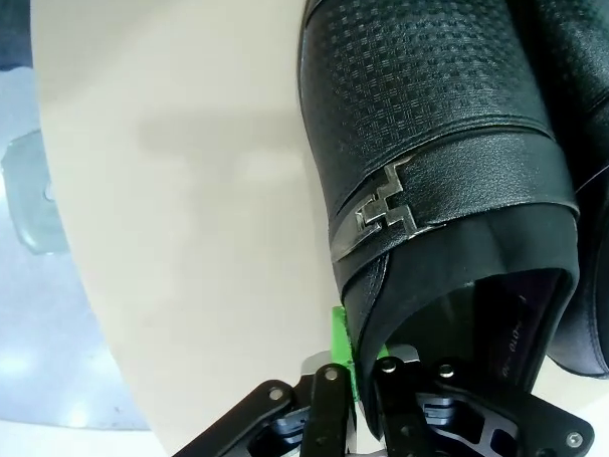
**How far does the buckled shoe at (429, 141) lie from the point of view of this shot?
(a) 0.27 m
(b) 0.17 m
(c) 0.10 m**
c

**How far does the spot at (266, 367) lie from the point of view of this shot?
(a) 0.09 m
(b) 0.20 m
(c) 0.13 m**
b

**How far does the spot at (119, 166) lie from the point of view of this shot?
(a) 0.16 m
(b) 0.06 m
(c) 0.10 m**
a

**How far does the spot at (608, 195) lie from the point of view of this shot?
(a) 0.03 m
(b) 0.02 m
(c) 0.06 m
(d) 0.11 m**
d

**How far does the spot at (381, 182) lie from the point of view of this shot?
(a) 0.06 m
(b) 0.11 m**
b

